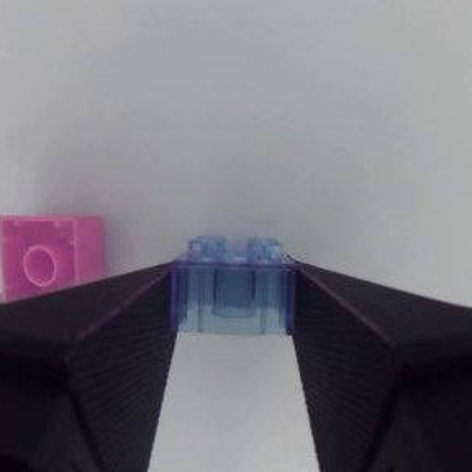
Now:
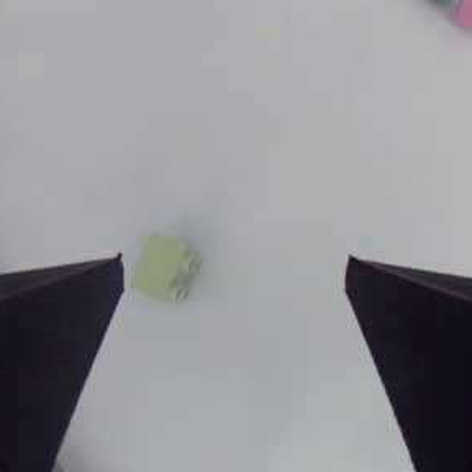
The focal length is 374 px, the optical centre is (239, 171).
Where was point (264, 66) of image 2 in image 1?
[122, 7]
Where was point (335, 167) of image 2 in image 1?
[247, 187]
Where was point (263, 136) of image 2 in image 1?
[118, 139]
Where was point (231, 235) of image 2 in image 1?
hidden
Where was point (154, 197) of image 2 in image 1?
out of view
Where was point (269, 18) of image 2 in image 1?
out of view
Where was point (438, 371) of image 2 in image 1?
on the gripper
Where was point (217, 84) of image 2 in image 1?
[49, 52]
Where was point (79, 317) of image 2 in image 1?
on the gripper
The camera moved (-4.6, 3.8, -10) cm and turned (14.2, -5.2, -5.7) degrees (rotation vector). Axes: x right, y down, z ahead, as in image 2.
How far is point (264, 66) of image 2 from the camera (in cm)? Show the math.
Same point in image 1: (122, 7)
Lens distortion: too large to triangulate
Depth: about 24.7 cm
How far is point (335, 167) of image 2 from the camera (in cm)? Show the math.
Same point in image 1: (247, 187)
Lens distortion: small
With the camera's turn undone = (247, 187) rotated by (-14.2, 5.2, 5.7) degrees = (276, 286)
Shift in y = 286 - 167 = 119 px
Pixels from centre = 286 - 171 = 115 px
Depth = (focal length * move down - pixels from centre * move ahead) / shift = (374 * 3.8 - 115 * (-10)) / 119 = (1421.2 - (-1150)) / 119 = 2571.2 / 119 = 21.6 cm
